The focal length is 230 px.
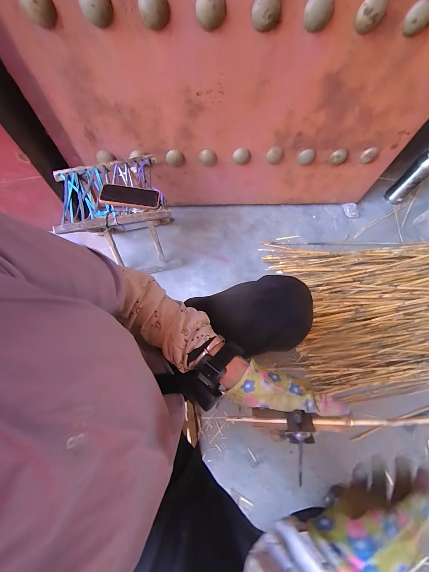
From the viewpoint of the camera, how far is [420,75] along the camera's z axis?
0.609 metres

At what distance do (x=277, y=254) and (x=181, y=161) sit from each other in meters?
0.509

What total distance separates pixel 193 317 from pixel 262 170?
776 mm

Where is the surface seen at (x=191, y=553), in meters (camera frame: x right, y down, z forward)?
(-0.033, 0.382, 0.331)

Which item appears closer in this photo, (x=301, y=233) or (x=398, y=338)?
(x=398, y=338)

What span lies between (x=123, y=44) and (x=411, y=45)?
0.689 metres

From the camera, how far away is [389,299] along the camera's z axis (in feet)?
2.623

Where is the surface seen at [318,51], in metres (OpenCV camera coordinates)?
(0.256, -0.576, 0.569)

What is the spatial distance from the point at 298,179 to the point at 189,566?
3.577 ft

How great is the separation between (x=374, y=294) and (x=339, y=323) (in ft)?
0.596

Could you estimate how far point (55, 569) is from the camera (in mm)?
149

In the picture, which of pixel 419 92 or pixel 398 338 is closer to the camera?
pixel 419 92

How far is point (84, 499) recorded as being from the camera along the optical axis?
177 millimetres

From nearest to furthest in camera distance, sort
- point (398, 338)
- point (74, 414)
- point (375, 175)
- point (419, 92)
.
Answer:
1. point (74, 414)
2. point (419, 92)
3. point (398, 338)
4. point (375, 175)

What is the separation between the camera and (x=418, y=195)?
3.801ft

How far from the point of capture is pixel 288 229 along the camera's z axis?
1.026 m

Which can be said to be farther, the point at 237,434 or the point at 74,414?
the point at 237,434

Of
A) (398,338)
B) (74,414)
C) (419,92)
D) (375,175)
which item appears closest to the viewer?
(74,414)

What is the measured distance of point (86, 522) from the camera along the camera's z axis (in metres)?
0.173

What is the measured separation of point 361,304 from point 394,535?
68.7cm

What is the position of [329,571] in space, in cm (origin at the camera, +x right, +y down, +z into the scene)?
(10.3, 25.6, 20.8)

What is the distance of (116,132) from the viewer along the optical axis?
73.9 cm

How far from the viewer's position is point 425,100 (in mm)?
663
